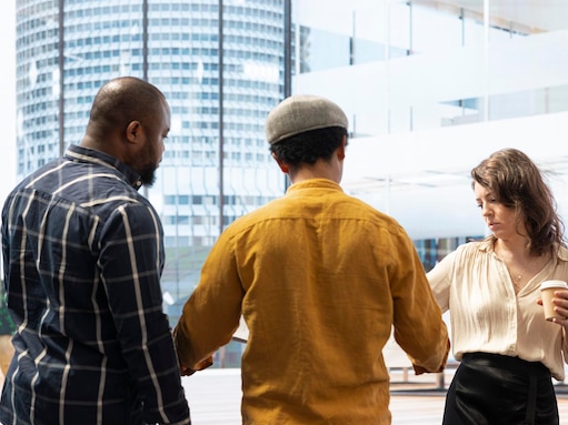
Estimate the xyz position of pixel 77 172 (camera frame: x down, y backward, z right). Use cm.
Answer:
(-7, -189, -38)

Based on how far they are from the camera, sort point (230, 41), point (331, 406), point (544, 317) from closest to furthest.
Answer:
point (331, 406), point (544, 317), point (230, 41)

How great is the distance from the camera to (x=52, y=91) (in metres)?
13.5

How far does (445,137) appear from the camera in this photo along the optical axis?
452 inches

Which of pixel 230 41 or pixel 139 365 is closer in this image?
pixel 139 365

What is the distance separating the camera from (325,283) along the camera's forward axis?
178 cm

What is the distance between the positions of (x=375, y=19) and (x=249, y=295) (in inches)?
429

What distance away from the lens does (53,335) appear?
182 cm

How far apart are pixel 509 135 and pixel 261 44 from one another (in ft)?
14.1

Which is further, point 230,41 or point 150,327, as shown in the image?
point 230,41

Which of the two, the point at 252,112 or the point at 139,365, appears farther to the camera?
the point at 252,112

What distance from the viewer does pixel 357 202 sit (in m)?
1.83

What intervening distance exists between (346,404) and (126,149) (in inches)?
25.2

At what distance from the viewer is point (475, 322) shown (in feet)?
8.06

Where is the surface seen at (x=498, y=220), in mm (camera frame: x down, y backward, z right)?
(19, -2485, 528)

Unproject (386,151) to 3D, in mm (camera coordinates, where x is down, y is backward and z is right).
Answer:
(-725, -11999, 1212)

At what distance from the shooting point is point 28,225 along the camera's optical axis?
1872mm

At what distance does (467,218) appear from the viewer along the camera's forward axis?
11.3 meters

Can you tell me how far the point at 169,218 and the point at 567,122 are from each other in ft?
17.6

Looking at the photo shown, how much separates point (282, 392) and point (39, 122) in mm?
12363

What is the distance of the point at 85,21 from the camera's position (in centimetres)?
1357

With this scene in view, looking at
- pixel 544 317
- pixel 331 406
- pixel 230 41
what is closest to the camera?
pixel 331 406

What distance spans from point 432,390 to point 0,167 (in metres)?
5.92
